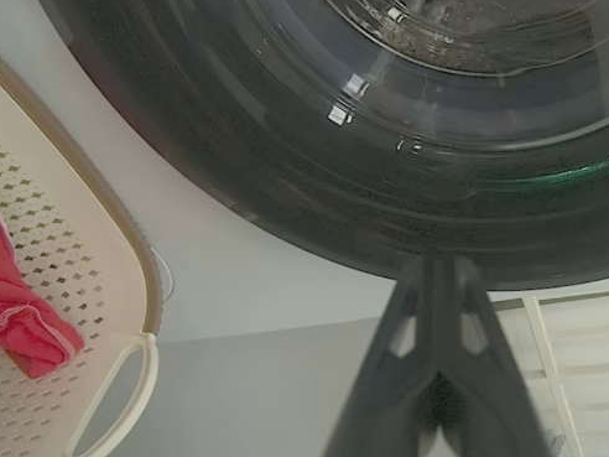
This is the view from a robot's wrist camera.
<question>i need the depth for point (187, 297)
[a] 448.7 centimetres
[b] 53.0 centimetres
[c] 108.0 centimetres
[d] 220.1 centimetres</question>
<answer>b</answer>
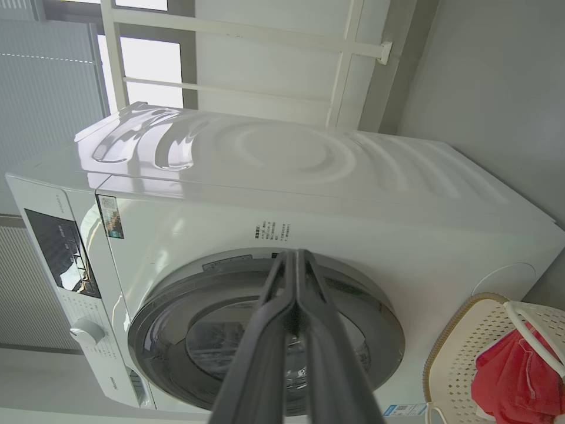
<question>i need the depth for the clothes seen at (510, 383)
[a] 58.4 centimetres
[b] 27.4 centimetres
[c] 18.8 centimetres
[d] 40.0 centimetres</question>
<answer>d</answer>
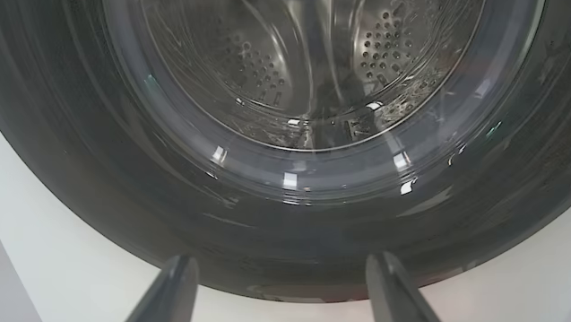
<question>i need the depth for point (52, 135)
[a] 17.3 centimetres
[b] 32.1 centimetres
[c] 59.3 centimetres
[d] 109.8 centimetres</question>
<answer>b</answer>
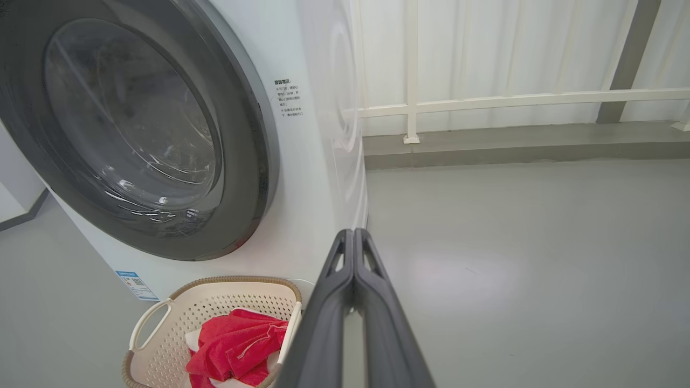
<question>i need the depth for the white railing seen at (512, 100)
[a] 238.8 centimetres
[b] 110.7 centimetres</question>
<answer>b</answer>
